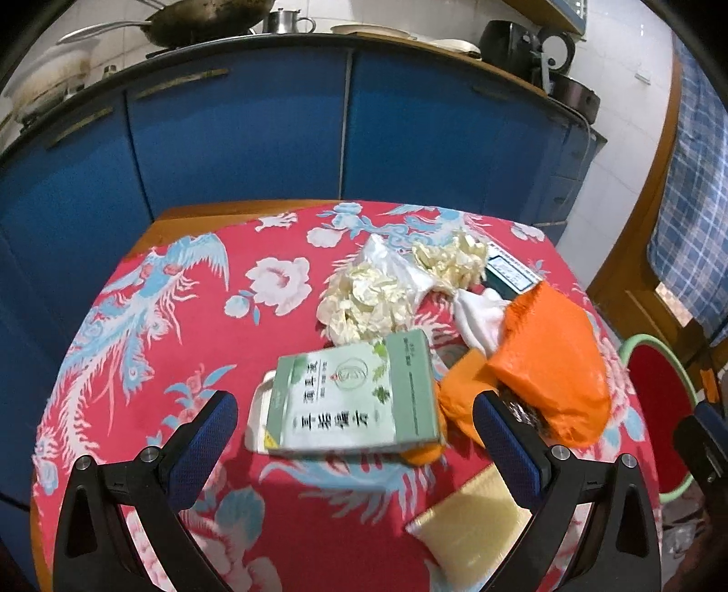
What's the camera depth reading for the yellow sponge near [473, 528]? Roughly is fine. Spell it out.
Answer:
Ten centimetres
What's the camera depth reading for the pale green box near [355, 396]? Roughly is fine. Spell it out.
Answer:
Thirteen centimetres
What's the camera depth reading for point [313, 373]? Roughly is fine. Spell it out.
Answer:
Fourteen centimetres
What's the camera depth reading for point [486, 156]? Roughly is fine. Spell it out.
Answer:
Sixty-two centimetres
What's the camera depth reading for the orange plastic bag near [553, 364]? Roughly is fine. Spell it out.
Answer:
Thirteen centimetres
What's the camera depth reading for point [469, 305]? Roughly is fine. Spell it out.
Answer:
Seventeen centimetres
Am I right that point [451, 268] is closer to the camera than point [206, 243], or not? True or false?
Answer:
True
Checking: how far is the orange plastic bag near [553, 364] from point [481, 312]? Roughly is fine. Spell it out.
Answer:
Six centimetres
